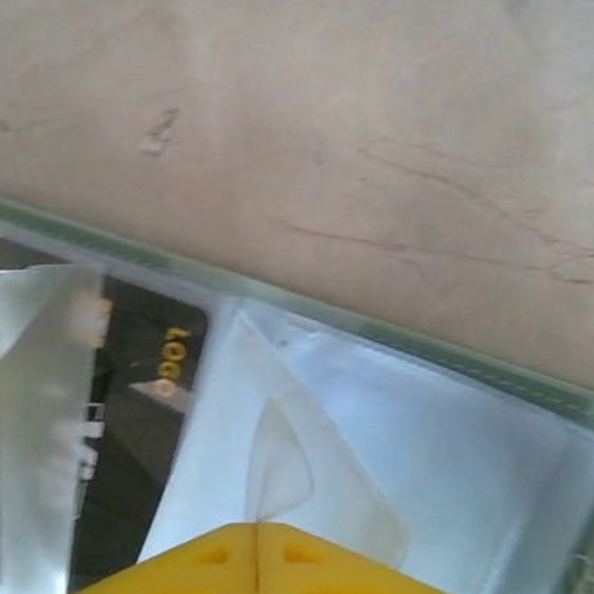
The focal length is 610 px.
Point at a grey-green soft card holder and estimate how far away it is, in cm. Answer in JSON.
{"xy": [512, 474], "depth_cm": 12.0}
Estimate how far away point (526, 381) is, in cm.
11.7
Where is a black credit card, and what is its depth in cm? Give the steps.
Position in the image: (149, 353)
Endpoints: (83, 433), (177, 446)
Size in pixels = √((177 - 83)² + (446 - 433)²) = 95 px
True size ≈ 2.3 cm
Depth = focal length · true size / size in pixels = 610 · 2.3 / 95 = 14.8 cm
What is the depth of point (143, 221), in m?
0.135
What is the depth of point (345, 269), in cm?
12.4
